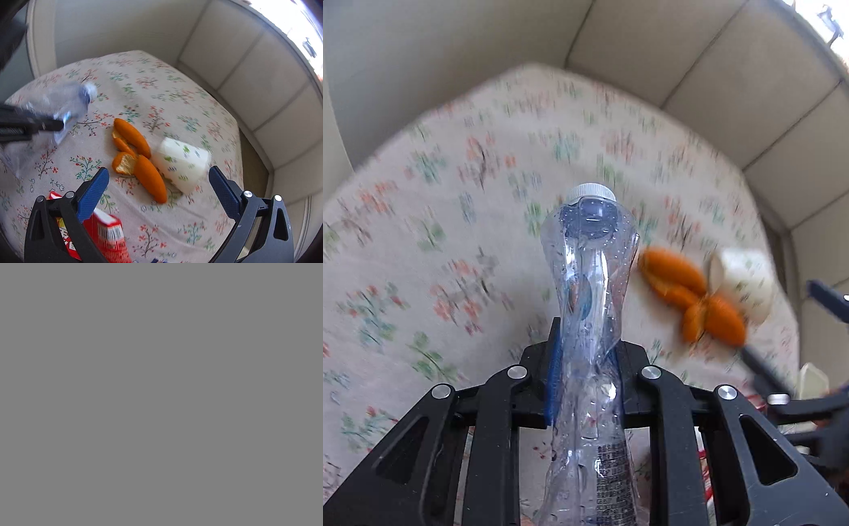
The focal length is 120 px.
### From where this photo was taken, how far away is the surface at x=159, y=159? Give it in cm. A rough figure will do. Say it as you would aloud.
eighteen centimetres

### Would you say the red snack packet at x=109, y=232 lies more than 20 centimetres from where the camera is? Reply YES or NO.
NO

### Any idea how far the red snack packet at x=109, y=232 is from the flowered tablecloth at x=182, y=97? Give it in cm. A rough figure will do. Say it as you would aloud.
thirty centimetres

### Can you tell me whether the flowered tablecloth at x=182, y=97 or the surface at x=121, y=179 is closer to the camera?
the surface at x=121, y=179

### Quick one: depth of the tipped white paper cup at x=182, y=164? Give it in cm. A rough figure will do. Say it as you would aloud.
eighteen centimetres

